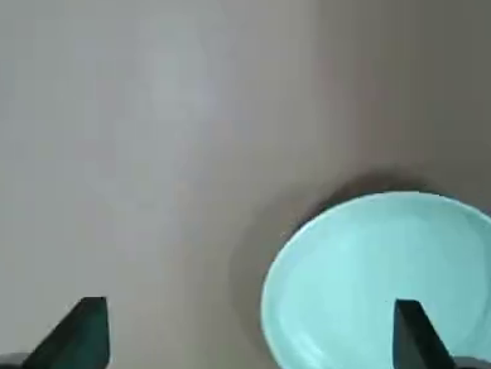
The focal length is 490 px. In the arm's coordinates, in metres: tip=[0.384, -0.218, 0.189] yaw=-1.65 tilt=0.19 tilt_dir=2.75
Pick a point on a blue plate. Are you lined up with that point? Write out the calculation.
Blue plate: at (374, 250)
Spot straight below the gripper: (288, 138)
Gap right in the picture ≈ 0.062 m
Gap up in the picture ≈ -0.084 m
Picture right, in the arm's axes = (cos(yaw), sin(yaw)) = (cos(-1.65), sin(-1.65)) = (-0.079, -0.997)
Picture up, in the arm's axes = (-sin(yaw), cos(yaw)) = (0.997, -0.079)
Move = gap right · picture right + gap up · picture up = 0.062 · (-0.079, -0.997) + (-0.084) · (0.997, -0.079) = (-0.089, -0.055) m
Goal = tip + move = (0.384, -0.218) + (-0.089, -0.055) = (0.295, -0.273) m
Length of the move = √((-0.089)² + (-0.055)²) = 0.105 m
Lined up (within 0.02 m)? 0.105 ≥ 0.02, so no
